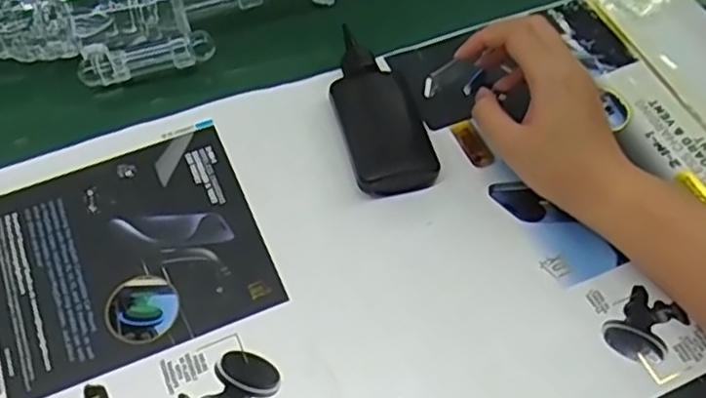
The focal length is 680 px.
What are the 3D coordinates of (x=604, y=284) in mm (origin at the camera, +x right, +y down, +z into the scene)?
(155, 53, 421)

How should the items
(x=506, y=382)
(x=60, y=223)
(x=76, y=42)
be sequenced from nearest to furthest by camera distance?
(x=506, y=382), (x=60, y=223), (x=76, y=42)

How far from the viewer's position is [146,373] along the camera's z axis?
381 mm

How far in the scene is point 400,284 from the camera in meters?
0.42

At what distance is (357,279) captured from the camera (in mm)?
418

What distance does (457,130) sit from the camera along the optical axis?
1.582ft

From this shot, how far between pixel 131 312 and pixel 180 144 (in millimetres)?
122

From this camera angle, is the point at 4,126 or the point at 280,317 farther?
the point at 4,126

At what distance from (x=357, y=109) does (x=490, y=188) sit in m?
0.11

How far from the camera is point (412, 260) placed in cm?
42.9

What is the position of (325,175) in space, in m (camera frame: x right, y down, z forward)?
(-0.018, -0.016, 0.451)

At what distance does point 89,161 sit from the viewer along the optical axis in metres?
0.46

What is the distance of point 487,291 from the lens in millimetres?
419

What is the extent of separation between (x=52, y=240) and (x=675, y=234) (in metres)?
0.37

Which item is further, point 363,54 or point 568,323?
point 363,54

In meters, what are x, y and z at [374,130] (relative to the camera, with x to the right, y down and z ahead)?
(0.015, -0.047, 0.471)

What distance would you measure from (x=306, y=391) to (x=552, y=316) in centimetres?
15.2

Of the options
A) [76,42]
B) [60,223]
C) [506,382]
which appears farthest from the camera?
[76,42]

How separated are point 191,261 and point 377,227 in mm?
118

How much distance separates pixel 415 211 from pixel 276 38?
0.691ft

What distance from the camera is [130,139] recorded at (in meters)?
0.46

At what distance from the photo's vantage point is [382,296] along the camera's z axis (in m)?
0.41

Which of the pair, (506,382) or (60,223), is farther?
(60,223)
